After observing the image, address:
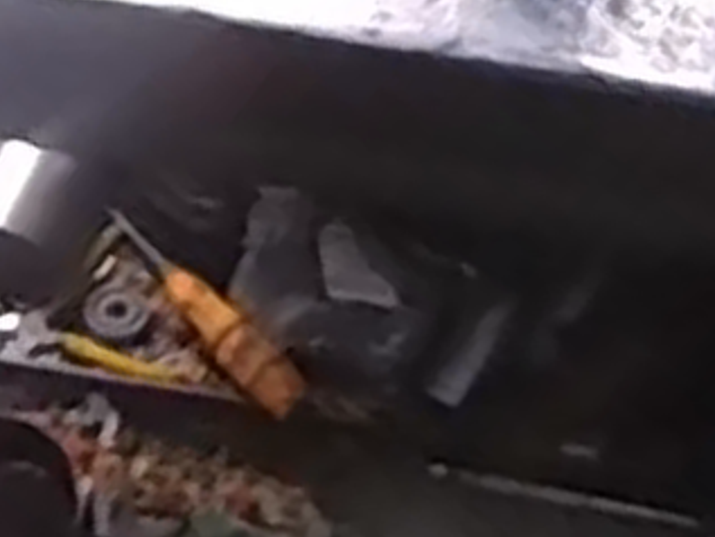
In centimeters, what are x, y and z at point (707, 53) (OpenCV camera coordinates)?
(11.7, -7.2, 60.9)

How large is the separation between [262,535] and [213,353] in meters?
0.103

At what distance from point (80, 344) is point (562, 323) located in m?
0.267

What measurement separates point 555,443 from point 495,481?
0.039 metres

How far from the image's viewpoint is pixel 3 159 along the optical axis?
3.241ft

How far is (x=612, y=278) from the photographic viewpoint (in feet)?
3.137

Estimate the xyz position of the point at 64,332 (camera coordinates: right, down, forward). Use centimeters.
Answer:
(-16.5, 3.6, 101.2)

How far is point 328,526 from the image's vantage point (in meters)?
0.998

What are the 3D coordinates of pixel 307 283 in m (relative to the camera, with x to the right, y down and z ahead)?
(-0.026, 0.008, 0.935)

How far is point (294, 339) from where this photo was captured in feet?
3.130

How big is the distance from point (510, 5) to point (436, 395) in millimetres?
408

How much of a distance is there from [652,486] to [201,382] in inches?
9.90

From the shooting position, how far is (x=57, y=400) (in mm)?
1010

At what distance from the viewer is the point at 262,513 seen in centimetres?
100.2

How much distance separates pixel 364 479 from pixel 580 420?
0.122 m

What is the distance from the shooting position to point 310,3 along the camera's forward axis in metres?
0.616

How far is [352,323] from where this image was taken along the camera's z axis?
0.964 meters

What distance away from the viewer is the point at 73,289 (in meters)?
1.022
